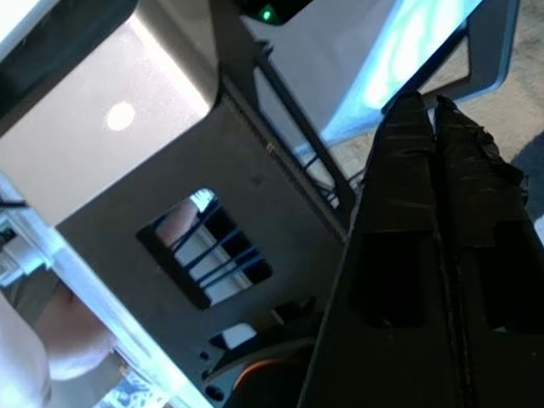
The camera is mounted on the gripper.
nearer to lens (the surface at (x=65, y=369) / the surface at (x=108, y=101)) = The surface at (x=108, y=101).
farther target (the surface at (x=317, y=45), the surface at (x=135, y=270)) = The surface at (x=317, y=45).
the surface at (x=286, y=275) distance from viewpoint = 32.5cm.
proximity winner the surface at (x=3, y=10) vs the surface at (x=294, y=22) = The surface at (x=3, y=10).
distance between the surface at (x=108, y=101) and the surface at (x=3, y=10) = 6.1cm.
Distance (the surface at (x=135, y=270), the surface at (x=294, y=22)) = 28.8cm.
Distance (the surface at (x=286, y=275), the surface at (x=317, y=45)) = 28.7cm.
